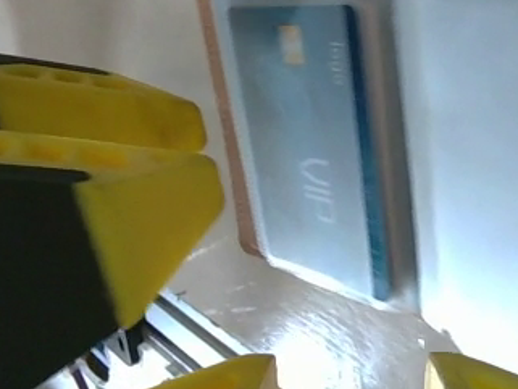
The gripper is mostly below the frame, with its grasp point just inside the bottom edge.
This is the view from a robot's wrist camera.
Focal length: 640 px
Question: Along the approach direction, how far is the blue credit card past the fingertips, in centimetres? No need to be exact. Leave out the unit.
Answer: 10

